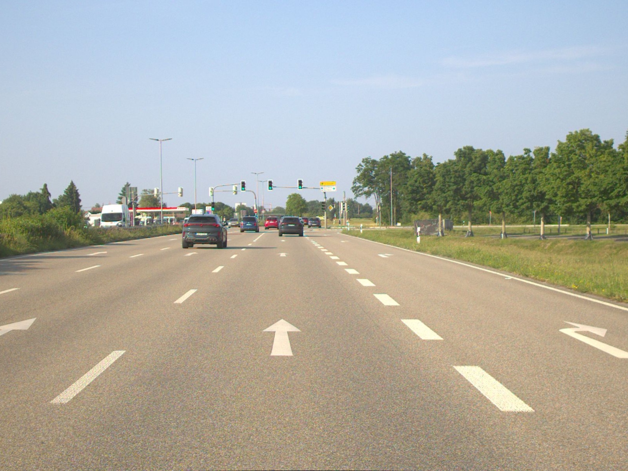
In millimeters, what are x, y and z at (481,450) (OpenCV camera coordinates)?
(1102, 1408, 8891)

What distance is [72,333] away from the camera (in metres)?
16.8

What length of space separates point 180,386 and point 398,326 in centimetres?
683

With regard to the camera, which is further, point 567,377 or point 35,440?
point 567,377

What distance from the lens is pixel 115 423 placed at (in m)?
9.83

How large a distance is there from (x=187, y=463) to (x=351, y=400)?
292cm

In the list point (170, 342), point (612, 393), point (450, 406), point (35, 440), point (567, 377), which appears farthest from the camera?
point (170, 342)

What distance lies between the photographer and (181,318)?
63.1 feet

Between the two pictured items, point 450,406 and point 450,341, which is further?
point 450,341

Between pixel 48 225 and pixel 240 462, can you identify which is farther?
pixel 48 225

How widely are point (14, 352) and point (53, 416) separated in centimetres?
456

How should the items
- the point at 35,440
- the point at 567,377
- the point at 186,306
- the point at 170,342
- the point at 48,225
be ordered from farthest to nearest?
1. the point at 48,225
2. the point at 186,306
3. the point at 170,342
4. the point at 567,377
5. the point at 35,440

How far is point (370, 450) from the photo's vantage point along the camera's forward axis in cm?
878

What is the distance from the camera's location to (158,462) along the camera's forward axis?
8.25 m

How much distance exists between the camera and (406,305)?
73.5 ft

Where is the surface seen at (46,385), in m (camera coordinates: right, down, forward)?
(-2.37, 1.32, 11.92)

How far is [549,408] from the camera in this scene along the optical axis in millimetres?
10768

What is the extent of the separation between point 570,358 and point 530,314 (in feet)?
20.1

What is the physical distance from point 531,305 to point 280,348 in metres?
8.67

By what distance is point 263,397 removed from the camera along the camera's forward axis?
1119 centimetres

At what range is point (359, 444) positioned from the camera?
29.2ft

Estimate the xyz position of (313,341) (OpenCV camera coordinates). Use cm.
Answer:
(0, 126, 1605)

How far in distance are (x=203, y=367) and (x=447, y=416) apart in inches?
149
